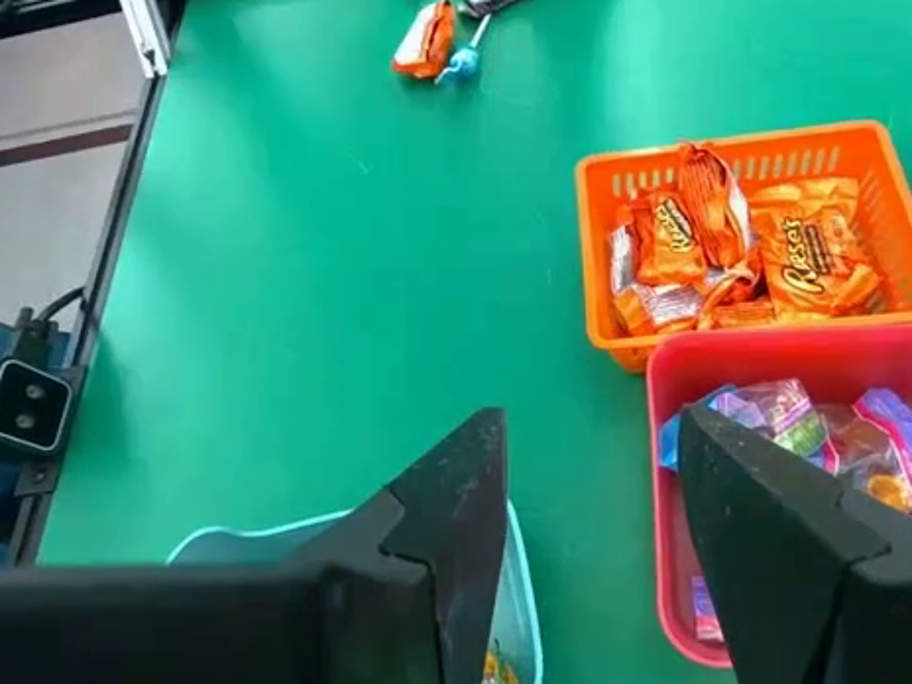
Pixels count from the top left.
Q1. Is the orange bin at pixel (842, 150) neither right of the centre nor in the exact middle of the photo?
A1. No.

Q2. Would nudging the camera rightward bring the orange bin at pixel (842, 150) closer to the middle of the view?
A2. Yes.

